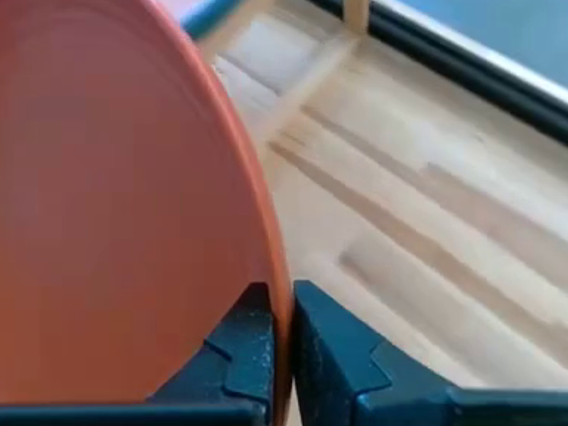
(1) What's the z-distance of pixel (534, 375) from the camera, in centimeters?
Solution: 34 centimeters.
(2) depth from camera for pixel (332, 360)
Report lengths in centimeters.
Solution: The camera is 7 centimeters from pixel (332, 360).
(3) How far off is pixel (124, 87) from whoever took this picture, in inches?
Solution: Close to 5 inches.
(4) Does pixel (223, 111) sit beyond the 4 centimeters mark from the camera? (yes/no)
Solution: Yes
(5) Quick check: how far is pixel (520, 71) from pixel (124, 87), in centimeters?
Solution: Somewhere around 37 centimeters.
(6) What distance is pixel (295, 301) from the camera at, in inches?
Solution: The camera is 4 inches from pixel (295, 301).
